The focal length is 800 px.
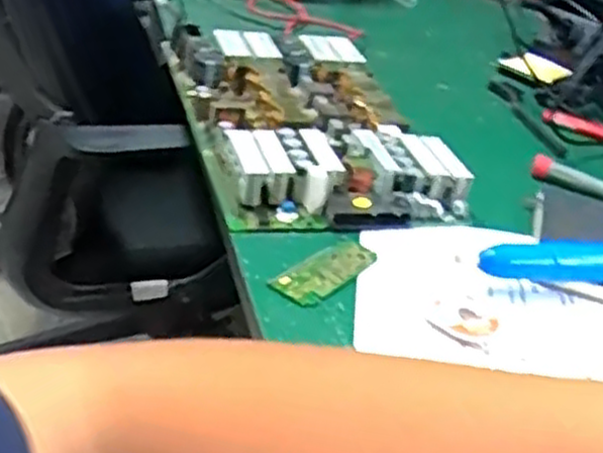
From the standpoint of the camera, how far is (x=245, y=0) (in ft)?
3.55

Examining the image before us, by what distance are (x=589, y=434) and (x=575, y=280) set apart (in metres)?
0.27

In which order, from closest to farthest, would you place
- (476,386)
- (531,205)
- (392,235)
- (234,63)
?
(476,386) → (392,235) → (531,205) → (234,63)

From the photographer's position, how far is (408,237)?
608 millimetres

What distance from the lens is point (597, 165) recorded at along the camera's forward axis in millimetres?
806

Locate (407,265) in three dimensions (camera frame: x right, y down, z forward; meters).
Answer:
(0.076, 0.028, 0.575)

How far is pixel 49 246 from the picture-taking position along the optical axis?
103.6cm

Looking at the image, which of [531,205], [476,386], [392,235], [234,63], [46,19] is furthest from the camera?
[46,19]

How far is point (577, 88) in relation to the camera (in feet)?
2.94

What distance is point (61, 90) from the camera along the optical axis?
1.32 m

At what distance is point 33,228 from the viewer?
102.0 centimetres

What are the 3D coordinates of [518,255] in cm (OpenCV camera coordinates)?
(15.0, 2.0, 55.2)

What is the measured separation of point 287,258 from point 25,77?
88.6 centimetres

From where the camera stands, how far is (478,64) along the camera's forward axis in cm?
99.4

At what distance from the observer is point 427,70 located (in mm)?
957

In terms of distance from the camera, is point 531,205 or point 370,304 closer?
point 370,304

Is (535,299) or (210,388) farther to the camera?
(535,299)

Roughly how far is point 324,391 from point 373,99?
1.635 feet

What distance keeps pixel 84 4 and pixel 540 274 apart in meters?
0.91

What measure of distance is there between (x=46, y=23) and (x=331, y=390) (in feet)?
3.56

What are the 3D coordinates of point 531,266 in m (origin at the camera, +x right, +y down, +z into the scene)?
(0.159, 0.028, 0.555)

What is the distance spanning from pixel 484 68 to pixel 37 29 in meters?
0.68

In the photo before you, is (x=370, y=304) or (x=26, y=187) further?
(x=26, y=187)
